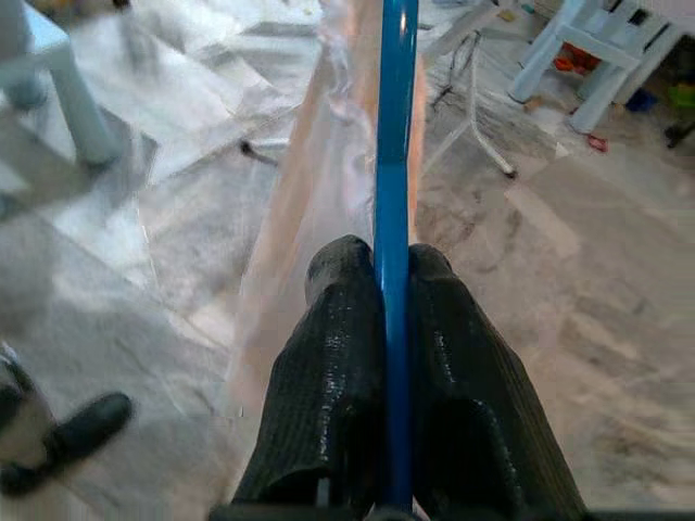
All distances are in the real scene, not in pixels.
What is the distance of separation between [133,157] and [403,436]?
116.6 centimetres

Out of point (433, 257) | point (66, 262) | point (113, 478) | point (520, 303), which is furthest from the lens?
point (520, 303)

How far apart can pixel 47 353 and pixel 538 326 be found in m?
1.056

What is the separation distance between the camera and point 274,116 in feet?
4.138

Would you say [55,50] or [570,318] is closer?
[55,50]

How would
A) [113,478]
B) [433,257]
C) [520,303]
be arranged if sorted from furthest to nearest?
[520,303] > [113,478] > [433,257]

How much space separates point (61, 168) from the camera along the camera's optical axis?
39.55 inches

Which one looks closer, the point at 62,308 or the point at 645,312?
the point at 62,308

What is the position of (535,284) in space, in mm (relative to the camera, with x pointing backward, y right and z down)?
(-1146, 496, 75)

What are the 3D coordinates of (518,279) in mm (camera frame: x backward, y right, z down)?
(-1143, 449, 61)

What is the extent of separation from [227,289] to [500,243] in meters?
0.732

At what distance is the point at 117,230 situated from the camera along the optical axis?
37.57 inches

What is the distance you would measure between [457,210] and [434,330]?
3.986ft

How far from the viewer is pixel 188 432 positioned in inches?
30.67

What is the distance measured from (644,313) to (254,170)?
111.1 cm

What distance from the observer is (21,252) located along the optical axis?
34.91 inches

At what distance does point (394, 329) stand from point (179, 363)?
85.9cm

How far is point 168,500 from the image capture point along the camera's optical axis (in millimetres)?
715

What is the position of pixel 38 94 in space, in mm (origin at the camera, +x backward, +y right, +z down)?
(-1088, -767, -402)

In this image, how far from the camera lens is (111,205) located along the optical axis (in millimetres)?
983

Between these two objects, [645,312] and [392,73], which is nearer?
[392,73]

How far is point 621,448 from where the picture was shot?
93.9cm

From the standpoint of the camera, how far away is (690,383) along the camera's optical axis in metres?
1.083
